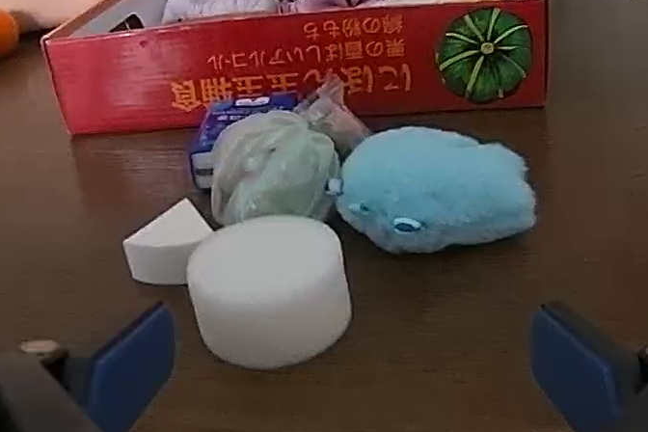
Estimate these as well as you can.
- Starting a slow downward pan at the top of the picture, which would a viewer see before the other: the round white foam disc at (264, 281) or the blue plush at (419, 189)?
- the blue plush
- In the camera image, which way does the gripper travel when it goes straight from the blue plush at (419, 189) over to the round white foam disc at (264, 281): right or left?
- left
- Scanning this photo from bottom to top, which do you reach first, the blue plush at (419, 189) or the round white foam disc at (264, 281)?
- the round white foam disc
